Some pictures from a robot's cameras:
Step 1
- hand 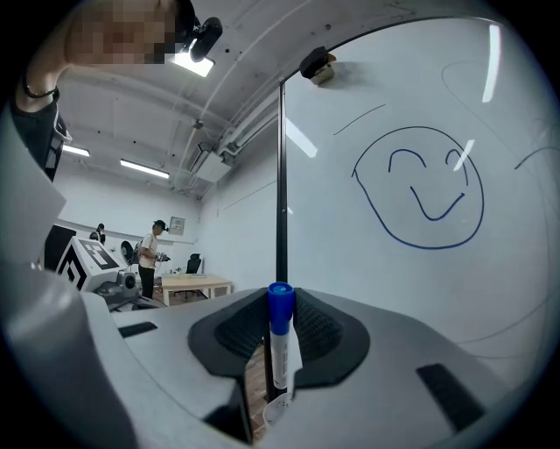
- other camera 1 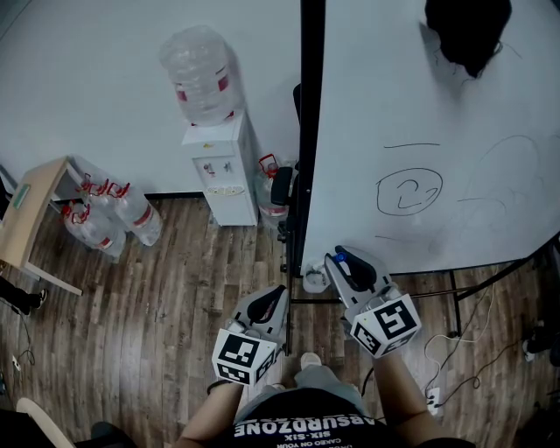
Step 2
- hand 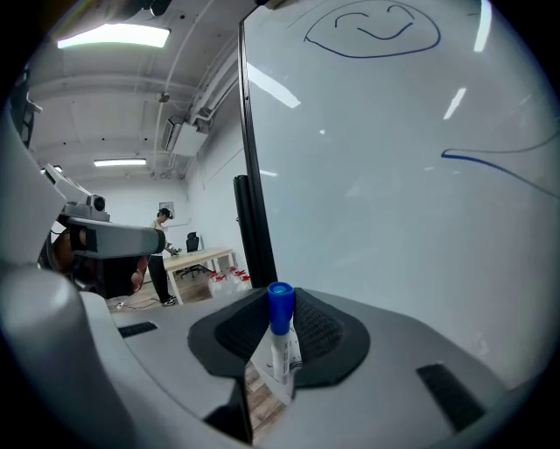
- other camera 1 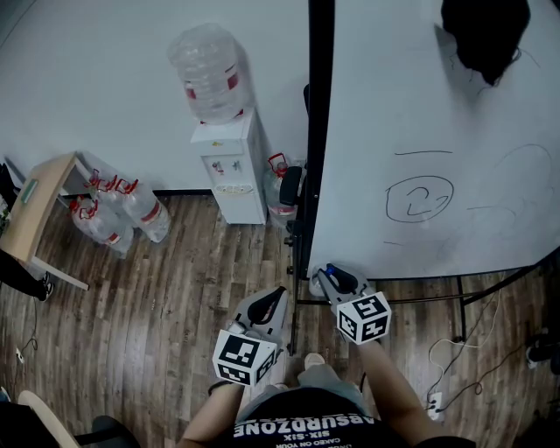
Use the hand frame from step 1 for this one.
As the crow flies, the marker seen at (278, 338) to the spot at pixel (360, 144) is 22.2 centimetres.
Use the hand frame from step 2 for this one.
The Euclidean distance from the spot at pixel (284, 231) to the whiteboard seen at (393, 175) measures 9.8 centimetres.
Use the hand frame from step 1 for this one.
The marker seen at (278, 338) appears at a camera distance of 9.7 centimetres.
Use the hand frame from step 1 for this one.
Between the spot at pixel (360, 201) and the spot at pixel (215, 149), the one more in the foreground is the spot at pixel (360, 201).
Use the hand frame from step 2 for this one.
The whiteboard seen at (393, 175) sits 6.3 centimetres from the camera.
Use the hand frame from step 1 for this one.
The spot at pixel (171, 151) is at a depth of 243.5 centimetres.
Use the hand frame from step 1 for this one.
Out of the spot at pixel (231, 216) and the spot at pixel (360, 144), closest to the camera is the spot at pixel (360, 144).
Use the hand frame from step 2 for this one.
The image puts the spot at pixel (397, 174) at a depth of 6.2 centimetres.
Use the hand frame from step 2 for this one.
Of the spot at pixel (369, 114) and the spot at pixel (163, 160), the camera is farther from the spot at pixel (163, 160).
